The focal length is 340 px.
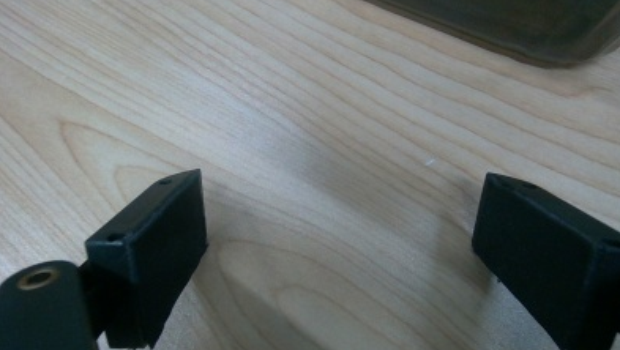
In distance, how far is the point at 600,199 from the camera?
10.9cm

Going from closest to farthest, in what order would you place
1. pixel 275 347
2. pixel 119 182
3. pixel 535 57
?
pixel 275 347, pixel 119 182, pixel 535 57

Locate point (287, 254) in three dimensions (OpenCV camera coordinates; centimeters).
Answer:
(-0.6, 2.3, 9.9)

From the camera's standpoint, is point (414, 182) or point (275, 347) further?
point (414, 182)

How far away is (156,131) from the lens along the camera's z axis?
119 millimetres

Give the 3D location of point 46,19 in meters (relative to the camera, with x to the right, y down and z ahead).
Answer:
(-0.115, -0.068, 0.147)

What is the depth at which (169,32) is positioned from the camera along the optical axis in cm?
14.3

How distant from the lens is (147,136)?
118mm

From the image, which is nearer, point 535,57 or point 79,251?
point 79,251

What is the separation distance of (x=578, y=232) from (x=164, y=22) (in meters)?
0.158

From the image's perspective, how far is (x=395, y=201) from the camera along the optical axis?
0.108 meters

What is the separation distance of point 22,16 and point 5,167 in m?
0.079

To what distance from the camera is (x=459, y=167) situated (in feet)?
0.372

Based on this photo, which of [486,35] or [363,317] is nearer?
[363,317]

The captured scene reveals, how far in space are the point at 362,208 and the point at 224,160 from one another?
4.8 cm

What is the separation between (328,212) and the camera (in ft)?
0.347

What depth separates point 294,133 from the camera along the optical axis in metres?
0.119

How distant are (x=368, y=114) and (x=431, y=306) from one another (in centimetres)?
6.6

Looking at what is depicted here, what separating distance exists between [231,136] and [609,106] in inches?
5.43

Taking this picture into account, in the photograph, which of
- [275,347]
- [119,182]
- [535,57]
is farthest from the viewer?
[535,57]

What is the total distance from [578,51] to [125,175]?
175 mm

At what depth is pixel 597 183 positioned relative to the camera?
11.1 cm

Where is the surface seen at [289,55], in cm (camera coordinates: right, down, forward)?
(-0.8, -4.8, 13.7)
